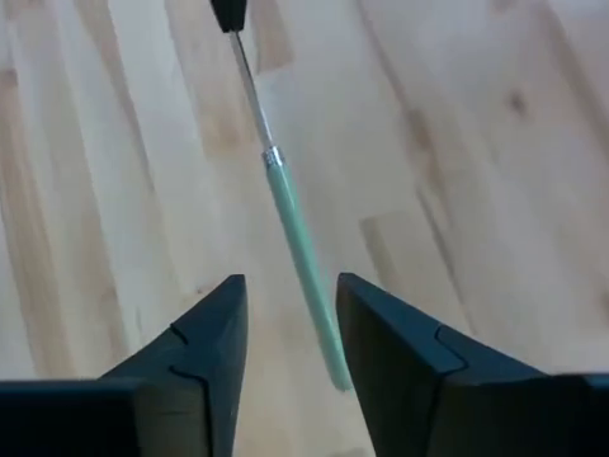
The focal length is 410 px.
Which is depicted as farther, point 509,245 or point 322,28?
point 322,28

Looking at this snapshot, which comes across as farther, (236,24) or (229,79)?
(229,79)

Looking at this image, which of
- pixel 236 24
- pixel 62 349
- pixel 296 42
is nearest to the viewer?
pixel 236 24

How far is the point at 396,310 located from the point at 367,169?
8.52 inches

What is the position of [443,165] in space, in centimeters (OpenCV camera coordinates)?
(9.2, -4.2, 28.9)

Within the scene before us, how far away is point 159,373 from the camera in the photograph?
0.190ft

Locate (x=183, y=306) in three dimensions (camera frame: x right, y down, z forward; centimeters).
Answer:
(-8.4, 5.4, 28.0)

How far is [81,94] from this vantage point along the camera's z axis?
0.311 m

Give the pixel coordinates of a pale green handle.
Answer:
[302, 267]

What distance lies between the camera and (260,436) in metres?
0.265

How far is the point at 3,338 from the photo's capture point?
0.923ft

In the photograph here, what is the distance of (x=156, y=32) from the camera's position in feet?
1.038

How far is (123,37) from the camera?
31.7cm

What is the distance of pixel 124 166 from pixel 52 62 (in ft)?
0.380

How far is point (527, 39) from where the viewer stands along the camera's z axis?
30.1 cm

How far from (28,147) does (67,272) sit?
108mm

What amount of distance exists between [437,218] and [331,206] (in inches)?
2.73

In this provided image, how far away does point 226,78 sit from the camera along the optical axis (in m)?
0.307
